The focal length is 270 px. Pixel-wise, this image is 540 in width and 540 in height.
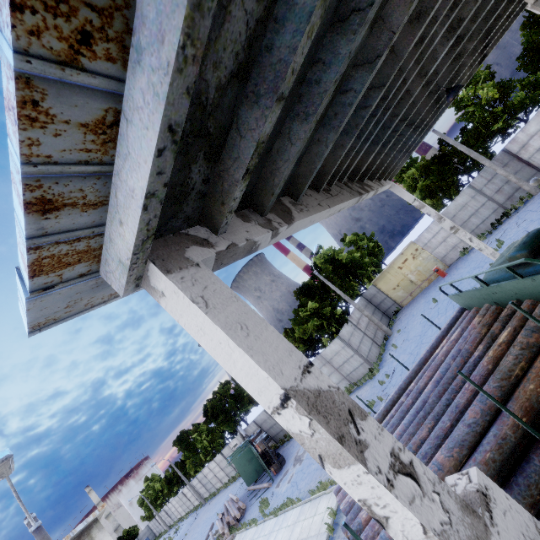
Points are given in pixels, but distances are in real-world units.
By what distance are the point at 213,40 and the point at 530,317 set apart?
225 inches

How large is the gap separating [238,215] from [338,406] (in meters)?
2.33

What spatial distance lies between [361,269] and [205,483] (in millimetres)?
41965

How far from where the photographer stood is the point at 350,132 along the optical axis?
16.4 ft

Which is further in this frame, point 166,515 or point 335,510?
point 166,515

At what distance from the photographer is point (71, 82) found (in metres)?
1.19

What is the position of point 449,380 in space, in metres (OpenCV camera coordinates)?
(3.67, 2.26, 5.53)

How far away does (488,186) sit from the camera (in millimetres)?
21062

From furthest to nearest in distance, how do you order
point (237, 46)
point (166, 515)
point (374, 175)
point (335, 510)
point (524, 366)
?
point (166, 515) → point (335, 510) → point (374, 175) → point (524, 366) → point (237, 46)

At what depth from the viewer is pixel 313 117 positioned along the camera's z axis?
9.45ft

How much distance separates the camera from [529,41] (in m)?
20.1

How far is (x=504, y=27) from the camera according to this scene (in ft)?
29.0

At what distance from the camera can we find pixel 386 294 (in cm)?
2783

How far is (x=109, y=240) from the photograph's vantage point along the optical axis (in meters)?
1.89

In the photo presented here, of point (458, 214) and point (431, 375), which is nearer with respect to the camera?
point (431, 375)

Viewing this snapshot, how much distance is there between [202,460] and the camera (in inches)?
1658

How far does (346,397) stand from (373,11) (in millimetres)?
3320

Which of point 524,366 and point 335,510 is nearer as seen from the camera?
point 524,366

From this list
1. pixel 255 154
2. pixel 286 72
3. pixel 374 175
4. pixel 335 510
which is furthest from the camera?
pixel 335 510

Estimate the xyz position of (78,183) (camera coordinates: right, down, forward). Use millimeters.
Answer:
(-1073, -484, 1510)

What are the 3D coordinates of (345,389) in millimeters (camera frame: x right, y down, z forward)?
(6415, 10143, 22938)

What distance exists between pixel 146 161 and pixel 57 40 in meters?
0.53

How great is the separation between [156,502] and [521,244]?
81489mm
